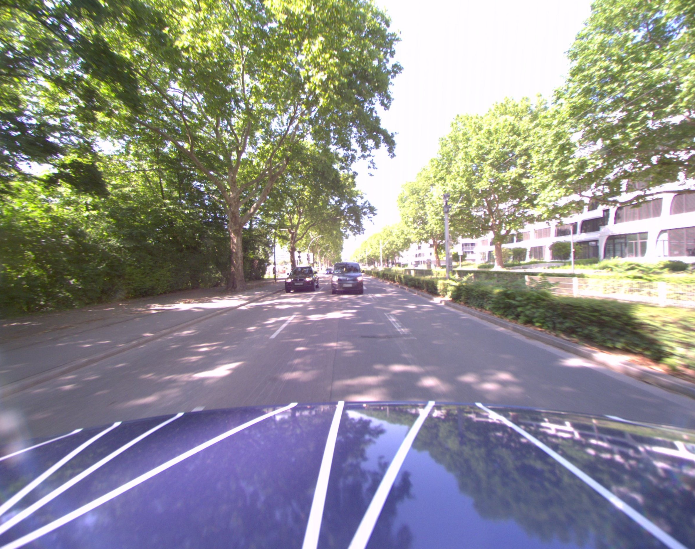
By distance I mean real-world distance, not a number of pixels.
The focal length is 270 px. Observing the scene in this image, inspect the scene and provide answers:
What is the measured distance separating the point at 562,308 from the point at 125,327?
1114 centimetres

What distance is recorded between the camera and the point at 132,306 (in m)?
12.3

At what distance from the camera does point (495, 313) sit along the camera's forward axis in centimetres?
788

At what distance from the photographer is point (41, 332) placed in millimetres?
7227

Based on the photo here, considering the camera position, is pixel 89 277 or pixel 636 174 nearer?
pixel 89 277

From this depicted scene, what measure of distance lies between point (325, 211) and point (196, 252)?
21796 mm

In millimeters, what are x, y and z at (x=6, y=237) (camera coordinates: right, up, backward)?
(-10704, 1149, -8118)

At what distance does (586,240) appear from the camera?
4575cm

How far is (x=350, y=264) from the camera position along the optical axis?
16.7 metres

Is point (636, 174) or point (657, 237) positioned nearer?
point (636, 174)

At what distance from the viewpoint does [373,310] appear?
33.4ft

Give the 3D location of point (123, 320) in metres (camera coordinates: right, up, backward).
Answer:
(-7.47, -1.54, -8.78)

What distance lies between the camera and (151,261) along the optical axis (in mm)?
14300

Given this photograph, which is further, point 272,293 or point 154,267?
point 272,293

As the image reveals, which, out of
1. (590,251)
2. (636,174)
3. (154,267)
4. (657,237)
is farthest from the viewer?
(590,251)

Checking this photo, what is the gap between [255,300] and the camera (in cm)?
1383

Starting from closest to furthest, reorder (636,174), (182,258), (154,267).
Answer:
(154,267)
(182,258)
(636,174)

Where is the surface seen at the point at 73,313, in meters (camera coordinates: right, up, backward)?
(-10.59, -1.49, -10.10)

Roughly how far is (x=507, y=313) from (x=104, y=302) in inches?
628

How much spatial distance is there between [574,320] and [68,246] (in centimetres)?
1646

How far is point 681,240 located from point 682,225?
1.56m

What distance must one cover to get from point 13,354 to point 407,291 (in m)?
15.6

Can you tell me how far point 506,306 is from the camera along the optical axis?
22.5ft
